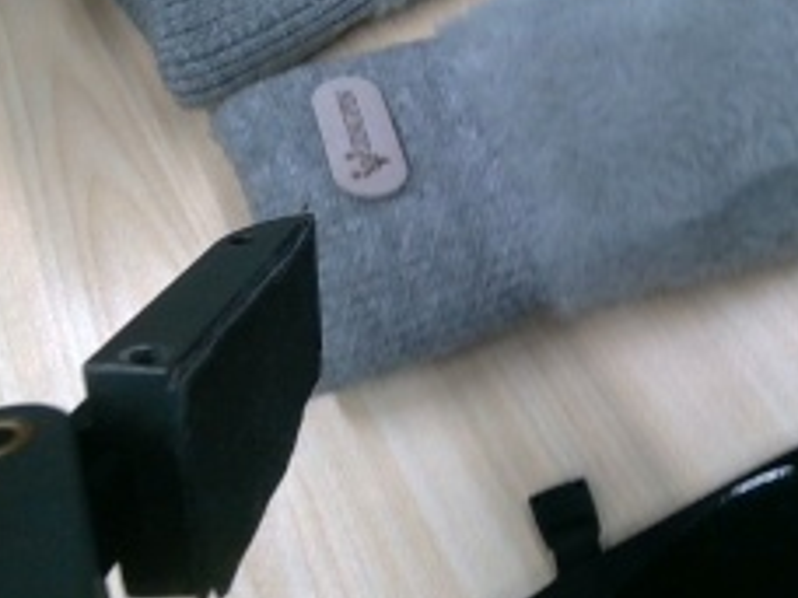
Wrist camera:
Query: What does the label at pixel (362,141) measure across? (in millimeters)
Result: I'd estimate 16 millimeters.
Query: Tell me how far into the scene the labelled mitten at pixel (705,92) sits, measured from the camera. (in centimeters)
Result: It's roughly 17.5 centimeters from the lens.
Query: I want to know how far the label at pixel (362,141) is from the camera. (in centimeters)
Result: That's 17.2 centimeters.
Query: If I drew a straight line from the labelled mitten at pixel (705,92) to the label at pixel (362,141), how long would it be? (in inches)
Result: 3.1 inches
